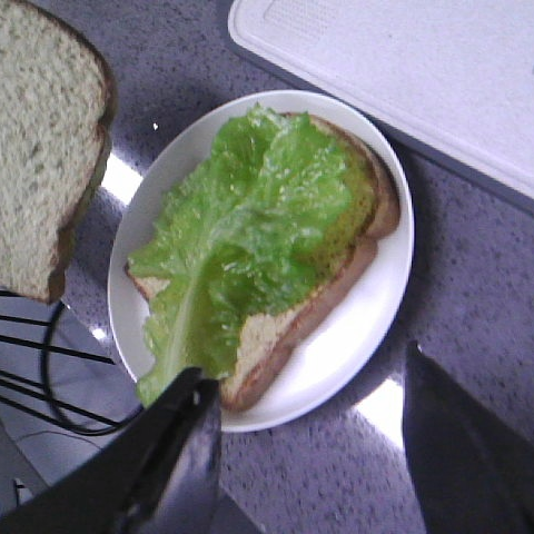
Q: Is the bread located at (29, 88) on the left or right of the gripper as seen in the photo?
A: Left
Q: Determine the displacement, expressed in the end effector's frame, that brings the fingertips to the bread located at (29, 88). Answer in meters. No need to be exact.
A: Left by 0.13 meters, up by 0.05 meters, forward by 0.18 meters
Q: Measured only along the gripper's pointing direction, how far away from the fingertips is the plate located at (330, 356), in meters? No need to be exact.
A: Approx. 0.13 meters
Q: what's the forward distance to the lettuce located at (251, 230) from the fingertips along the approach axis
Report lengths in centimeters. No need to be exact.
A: Approx. 14 centimeters
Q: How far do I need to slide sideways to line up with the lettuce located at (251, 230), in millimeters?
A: Left by 25 millimeters
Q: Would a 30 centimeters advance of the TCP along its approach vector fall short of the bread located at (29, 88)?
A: No
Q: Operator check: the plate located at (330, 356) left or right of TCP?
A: Right
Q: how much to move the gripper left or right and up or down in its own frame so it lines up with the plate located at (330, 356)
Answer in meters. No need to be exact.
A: Right by 0.01 meters, down by 0.07 meters
